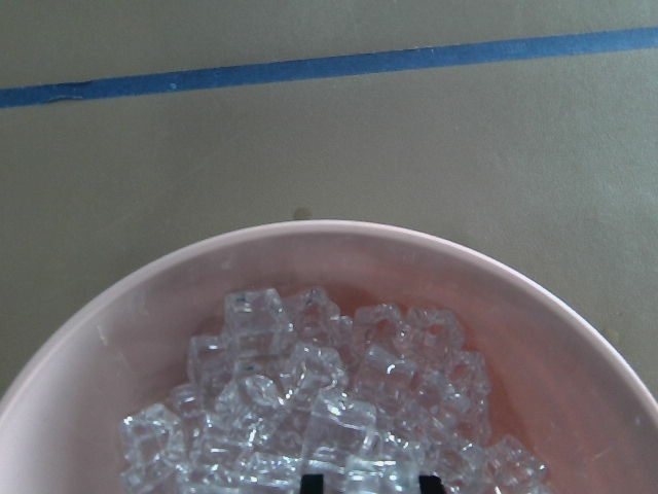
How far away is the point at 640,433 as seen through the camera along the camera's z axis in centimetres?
12.8

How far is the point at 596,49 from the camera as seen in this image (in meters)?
0.23

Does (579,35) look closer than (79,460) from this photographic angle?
No

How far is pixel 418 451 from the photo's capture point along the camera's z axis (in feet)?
0.58

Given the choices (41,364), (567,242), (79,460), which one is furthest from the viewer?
(567,242)

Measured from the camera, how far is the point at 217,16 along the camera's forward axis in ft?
0.79

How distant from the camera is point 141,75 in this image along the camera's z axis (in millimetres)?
239

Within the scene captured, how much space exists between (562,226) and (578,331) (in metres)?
0.12

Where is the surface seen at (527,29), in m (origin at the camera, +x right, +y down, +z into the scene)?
(0.098, -0.107, 0.235)

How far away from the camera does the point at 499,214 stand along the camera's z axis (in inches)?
8.97

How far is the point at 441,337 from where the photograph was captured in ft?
0.59

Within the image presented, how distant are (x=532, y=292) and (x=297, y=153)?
0.457 ft

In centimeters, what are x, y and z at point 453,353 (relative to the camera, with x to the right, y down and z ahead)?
(4.7, 4.1, 18.1)

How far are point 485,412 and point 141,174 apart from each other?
0.19 metres

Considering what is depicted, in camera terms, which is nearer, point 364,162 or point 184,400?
point 184,400

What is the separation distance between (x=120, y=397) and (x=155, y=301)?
0.173 ft

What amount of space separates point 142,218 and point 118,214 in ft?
0.04

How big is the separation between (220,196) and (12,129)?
0.11 meters

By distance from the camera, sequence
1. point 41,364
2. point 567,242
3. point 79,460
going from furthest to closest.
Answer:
1. point 567,242
2. point 79,460
3. point 41,364

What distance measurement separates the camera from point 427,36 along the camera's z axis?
236 millimetres

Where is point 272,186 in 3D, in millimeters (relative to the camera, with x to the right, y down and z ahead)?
(-28, -29, 232)

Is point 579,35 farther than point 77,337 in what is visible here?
Yes

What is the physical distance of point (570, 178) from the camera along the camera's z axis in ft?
0.75
